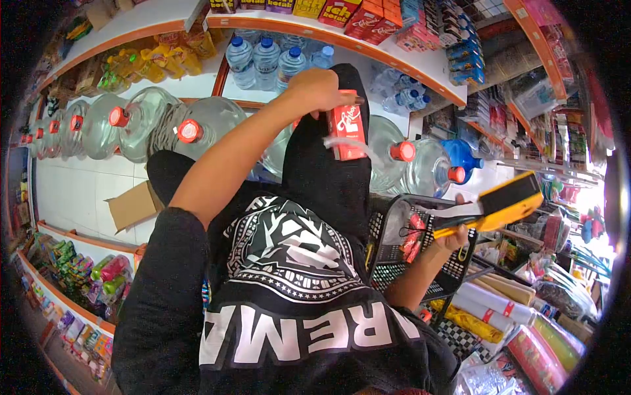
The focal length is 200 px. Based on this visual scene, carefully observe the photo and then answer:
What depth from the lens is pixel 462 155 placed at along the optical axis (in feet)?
2.99

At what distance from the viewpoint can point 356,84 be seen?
0.38 meters

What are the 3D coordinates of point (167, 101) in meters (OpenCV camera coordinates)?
(-0.472, -0.322, 0.465)

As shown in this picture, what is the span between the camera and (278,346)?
0.14 metres

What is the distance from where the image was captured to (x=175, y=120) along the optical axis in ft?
1.54

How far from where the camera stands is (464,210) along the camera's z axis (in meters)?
0.25

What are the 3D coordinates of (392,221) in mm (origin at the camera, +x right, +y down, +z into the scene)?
(357, 95, 853)

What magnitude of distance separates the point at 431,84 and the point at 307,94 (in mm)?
522

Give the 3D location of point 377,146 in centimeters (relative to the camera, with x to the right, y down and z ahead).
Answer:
(25.8, -21.9, 76.6)

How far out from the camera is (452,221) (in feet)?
0.87

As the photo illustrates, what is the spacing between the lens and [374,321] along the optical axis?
0.19m

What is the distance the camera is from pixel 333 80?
246mm

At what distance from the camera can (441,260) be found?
329 mm
